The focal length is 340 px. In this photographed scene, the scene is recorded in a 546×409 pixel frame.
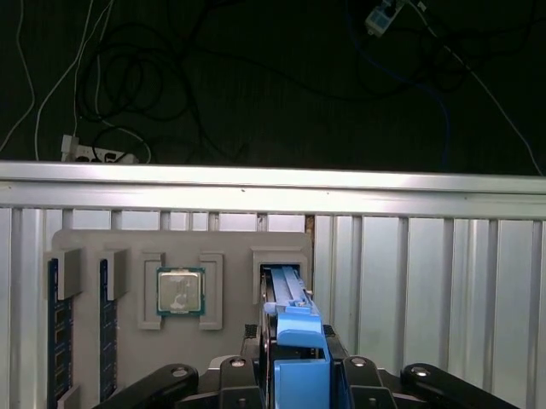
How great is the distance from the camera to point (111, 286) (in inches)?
9.56

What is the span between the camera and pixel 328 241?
281 millimetres

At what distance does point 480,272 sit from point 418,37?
1.11 meters

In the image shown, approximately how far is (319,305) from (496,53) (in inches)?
50.75

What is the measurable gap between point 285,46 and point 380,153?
0.48 m

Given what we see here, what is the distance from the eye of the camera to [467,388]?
0.336ft

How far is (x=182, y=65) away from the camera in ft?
3.62

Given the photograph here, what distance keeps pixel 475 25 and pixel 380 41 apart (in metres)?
0.34

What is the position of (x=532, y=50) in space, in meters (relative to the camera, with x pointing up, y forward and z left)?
(0.546, 1.150, -0.893)

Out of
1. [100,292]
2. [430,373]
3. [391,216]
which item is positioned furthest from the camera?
[391,216]

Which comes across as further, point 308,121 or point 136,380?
point 308,121

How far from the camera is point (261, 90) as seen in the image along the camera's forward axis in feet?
3.66

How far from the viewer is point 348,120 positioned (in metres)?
1.13

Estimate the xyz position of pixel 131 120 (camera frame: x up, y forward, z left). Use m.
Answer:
(0.291, 1.102, 0.465)

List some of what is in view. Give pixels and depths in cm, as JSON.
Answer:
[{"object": "grey holder tray", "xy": [231, 243], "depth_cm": 26.7}, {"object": "ribbed tabletop", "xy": [426, 282], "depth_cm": 28.5}]

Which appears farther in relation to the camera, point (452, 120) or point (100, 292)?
point (452, 120)

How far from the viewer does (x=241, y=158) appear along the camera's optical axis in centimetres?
111.6

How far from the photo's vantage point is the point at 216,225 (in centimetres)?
27.5
